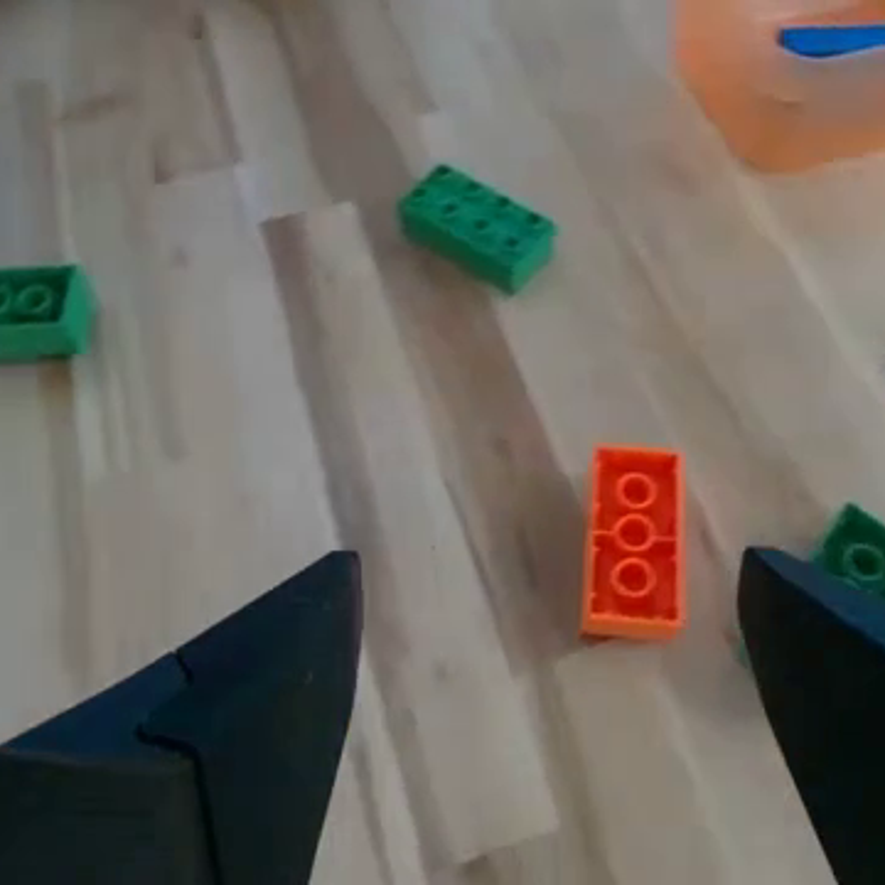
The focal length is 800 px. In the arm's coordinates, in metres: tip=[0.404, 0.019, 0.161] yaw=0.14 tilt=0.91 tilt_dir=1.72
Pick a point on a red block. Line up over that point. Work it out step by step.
Red block: at (633, 539)
Spot straight below the gripper: (524, 777)
Offset right in the image ≈ 0.039 m
Offset up in the image ≈ 0.075 m
Image right, in the arm's axes = (cos(yaw), sin(yaw)) = (cos(0.14), sin(0.14)) = (0.990, 0.140)
Image up, in the arm's axes = (-sin(yaw), cos(yaw)) = (-0.140, 0.990)
Move = offset right · image right + offset up · image up = 0.039 · (0.990, 0.140) + 0.075 · (-0.140, 0.990) = (0.028, 0.080) m
Goal = tip + move = (0.404, 0.019) + (0.028, 0.080) = (0.432, 0.099) m
Distance to move = √(0.028² + 0.080²) = 0.085 m
Lined up before the move (within 0.02 m)? 0.085 ≥ 0.02, so no
